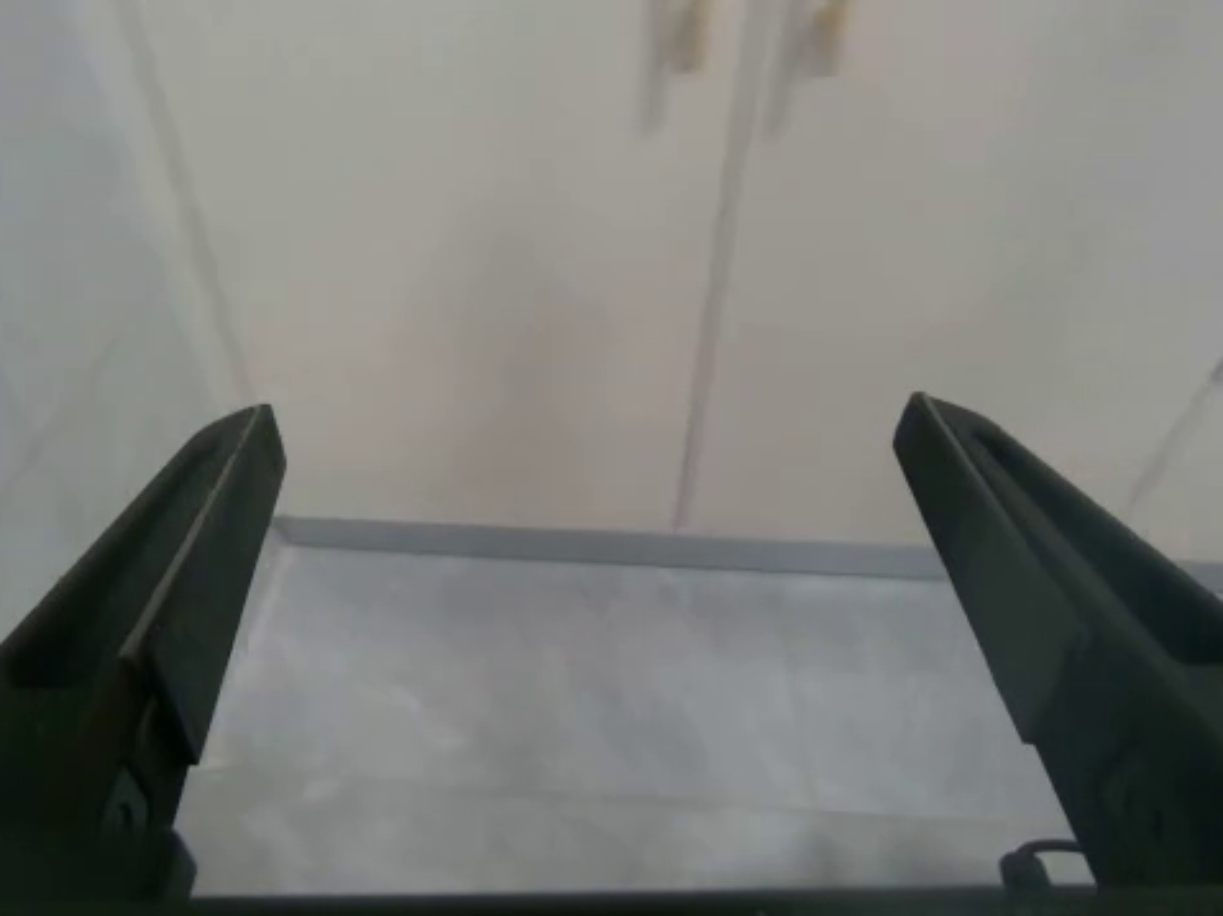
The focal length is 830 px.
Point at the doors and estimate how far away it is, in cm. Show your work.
Pixel: (484, 229)
Opposite edges: (218, 262), (710, 262)
Apparent size = 710 - 218 = 492 px
Actual size ≈ 36.1 cm
Distance from the camera = focal length * actual size / apparent size = 830 * 36.1 / 492 = 60.9 cm
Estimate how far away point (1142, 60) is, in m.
0.476
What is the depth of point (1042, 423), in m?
0.661
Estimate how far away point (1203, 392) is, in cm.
63.0
